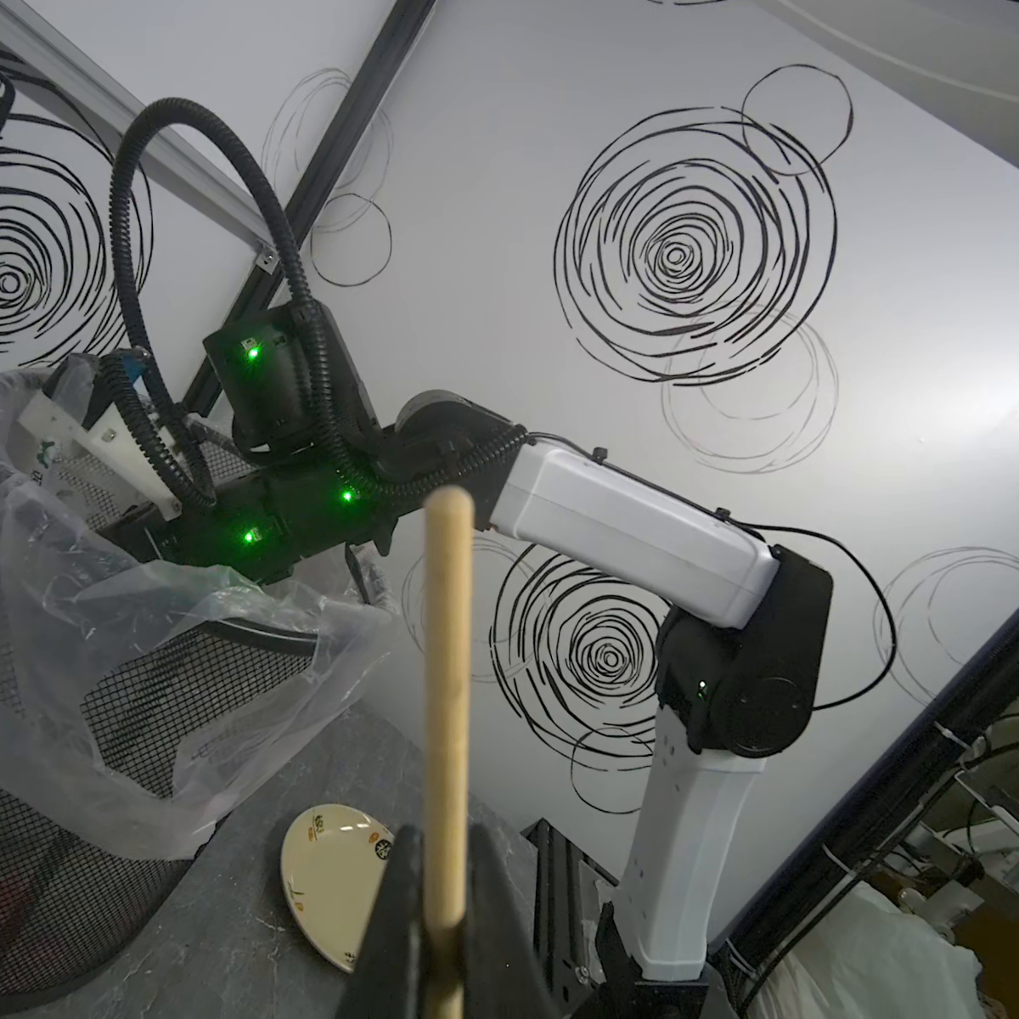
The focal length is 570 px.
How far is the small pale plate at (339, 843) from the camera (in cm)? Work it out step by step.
Real size ≈ 12.0 cm
Opposite edges: (308, 939), (349, 806)
Size in pixels = √((349 − 308)² + (939 − 806)²) = 139 px
Distance = focal length × real size ÷ size in pixels = 570 × 12.0 ÷ 139 = 49.2 cm
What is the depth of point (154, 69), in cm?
50.6
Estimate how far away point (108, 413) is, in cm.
29.1
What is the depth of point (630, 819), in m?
0.771
